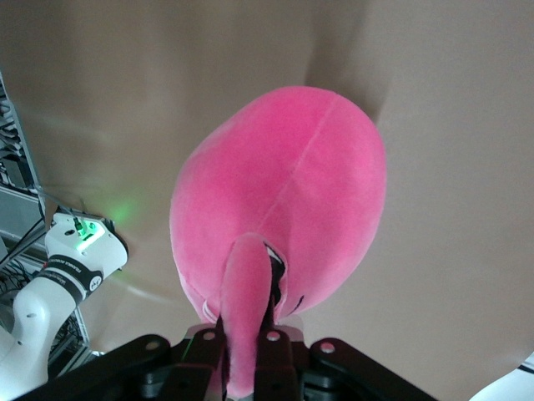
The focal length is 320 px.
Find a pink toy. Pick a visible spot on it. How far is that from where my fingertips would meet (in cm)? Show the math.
Where the fingertips would meet: at (248, 326), depth ≈ 16.4 cm
Pink toy: at (280, 192), depth ≈ 17.1 cm
Forward = object depth − fingertip depth = 17.1 − 16.4 = 0.7 cm
Right of the fingertips ≈ 1.6 cm
Down from the fingertips ≈ -6.8 cm
Total distance = √(forward² + right² + down²) = √(0.7² + 1.6² + (-6.8)²) = 7.0 cm
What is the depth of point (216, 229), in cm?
16.8
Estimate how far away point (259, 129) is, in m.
0.19
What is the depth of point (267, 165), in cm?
17.8
